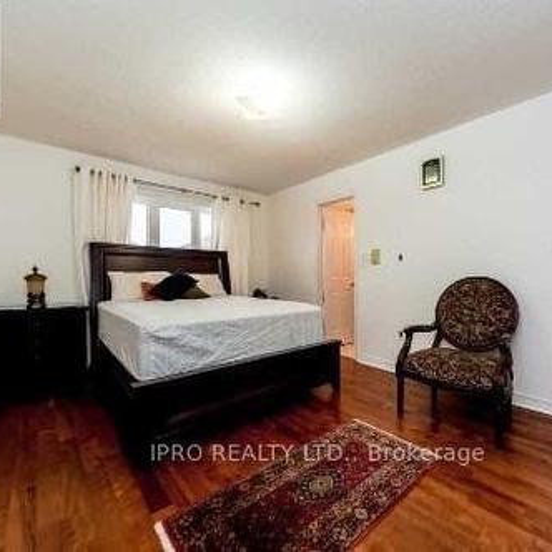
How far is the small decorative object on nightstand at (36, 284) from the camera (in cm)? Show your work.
Edges: (35, 265), (35, 308)
Real size ≈ 39.0 cm
Size in the image = 308 - 265 = 43 px
Focal length ≈ 340 px
Depth = focal length · real size / size in the image = 340 · 39.0 / 43 = 308.4 cm
